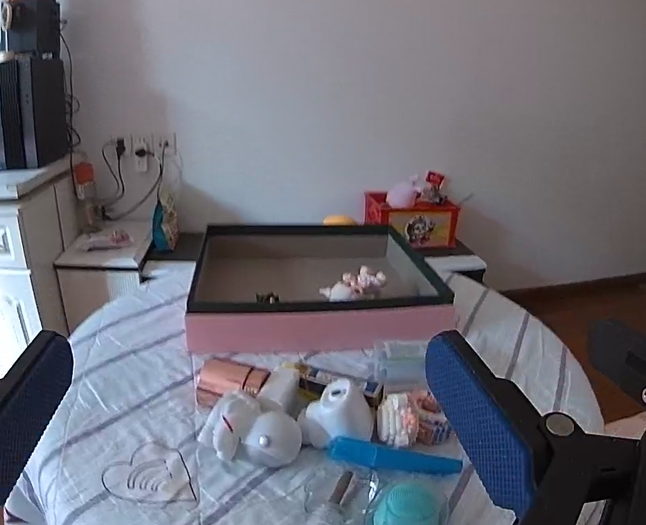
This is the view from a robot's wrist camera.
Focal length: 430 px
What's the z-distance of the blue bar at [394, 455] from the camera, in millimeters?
275 millimeters
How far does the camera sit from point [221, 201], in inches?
62.6 inches
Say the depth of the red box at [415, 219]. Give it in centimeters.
153.2 centimeters
